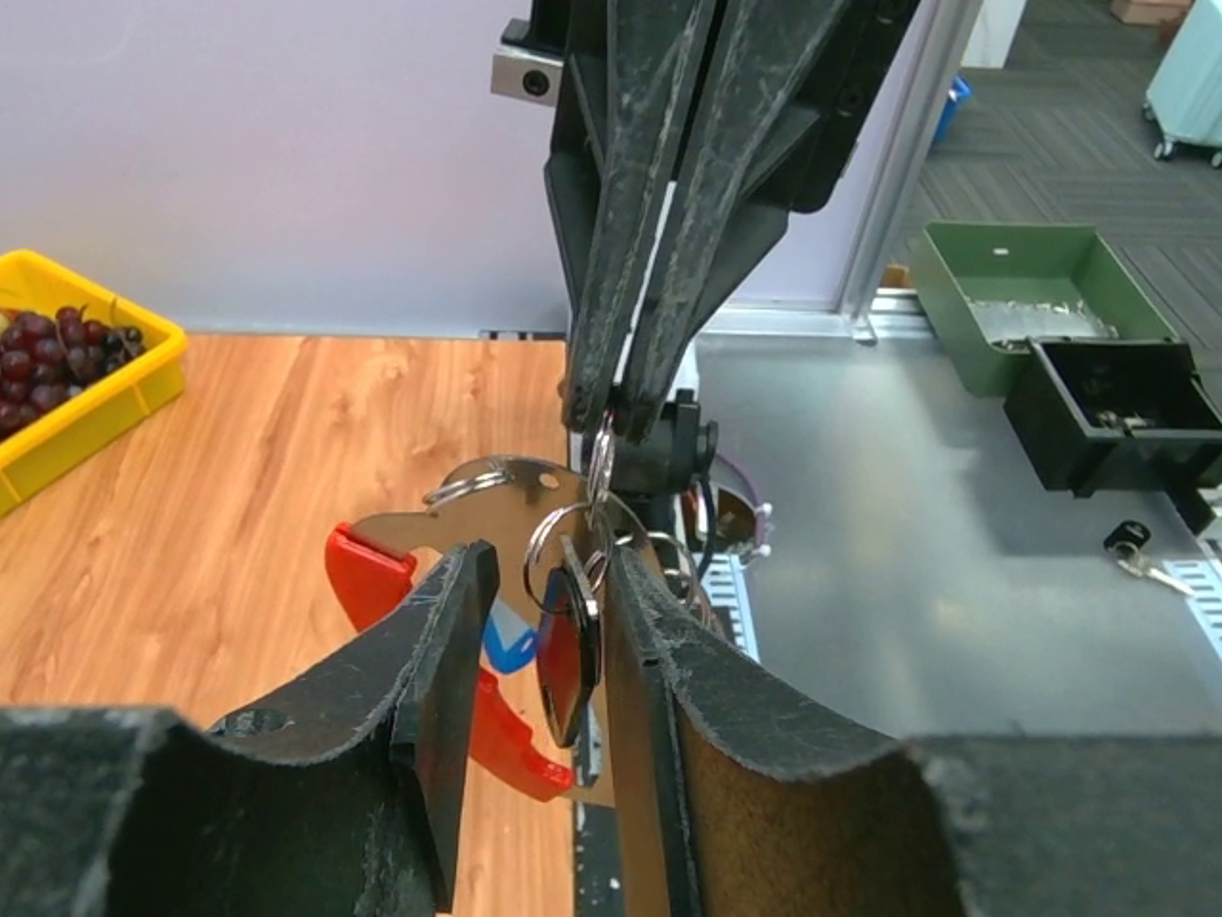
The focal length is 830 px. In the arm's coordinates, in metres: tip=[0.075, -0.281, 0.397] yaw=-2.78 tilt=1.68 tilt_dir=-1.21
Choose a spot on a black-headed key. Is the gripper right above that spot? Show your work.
Black-headed key: at (566, 660)
Spot straight below the gripper: below the image
Gap right in the image: about 0.006 m
Gap up in the image: about -0.008 m (measured in the arm's xy plane; from this camera angle, the point appears above the landing spot)
Image right, in the arm's axes = (cos(yaw), sin(yaw)) = (cos(-2.78), sin(-2.78)) = (-0.935, -0.354)
Image up, in the arm's axes = (-sin(yaw), cos(yaw)) = (0.354, -0.935)
Move = gap right * image right + gap up * image up = 0.006 * (-0.935, -0.354) + (-0.008) * (0.354, -0.935) = (-0.008, 0.005) m
Goal = tip + move = (0.075, -0.281) + (-0.008, 0.005) = (0.067, -0.276) m
Length of the move = sqrt((-0.008)^2 + 0.005^2) = 0.009 m
Lined up (within 0.02 m)? 0.009 < 0.02, so yes
